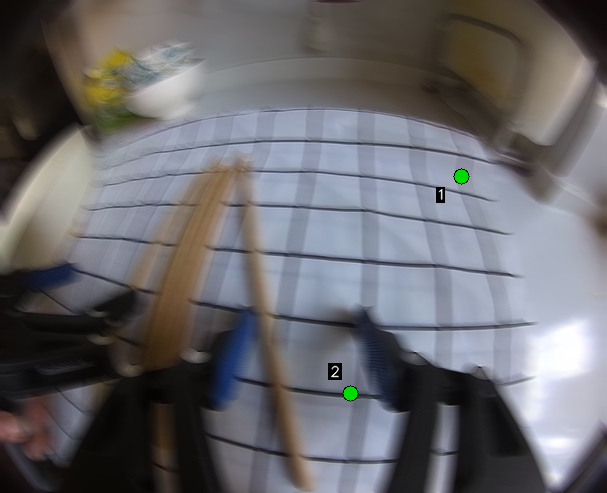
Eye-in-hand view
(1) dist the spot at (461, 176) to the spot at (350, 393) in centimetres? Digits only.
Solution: 19.7
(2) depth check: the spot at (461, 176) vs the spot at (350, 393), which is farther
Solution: spot at (461, 176)
